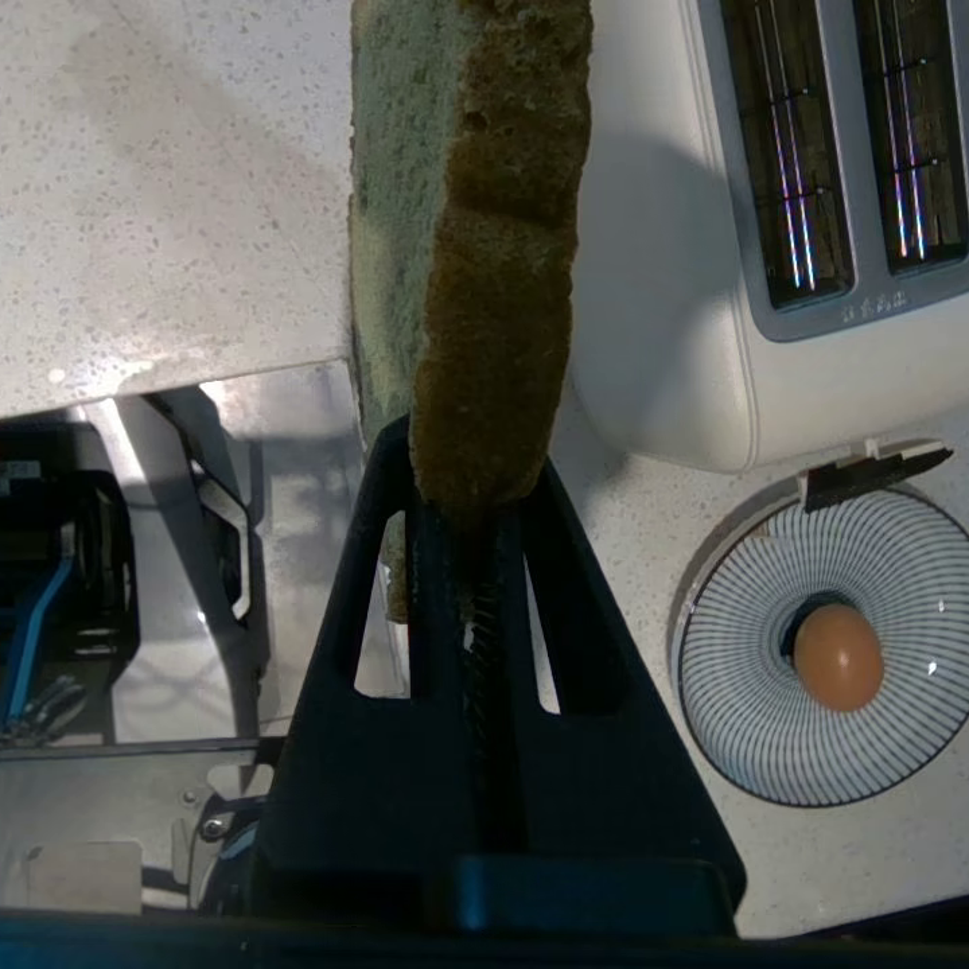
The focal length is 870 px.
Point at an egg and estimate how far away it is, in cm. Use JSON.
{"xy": [837, 657], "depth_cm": 46.6}
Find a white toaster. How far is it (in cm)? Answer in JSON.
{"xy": [853, 201], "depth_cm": 27.2}
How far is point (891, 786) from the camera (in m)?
0.497
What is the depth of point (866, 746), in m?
0.493
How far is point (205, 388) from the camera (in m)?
0.439
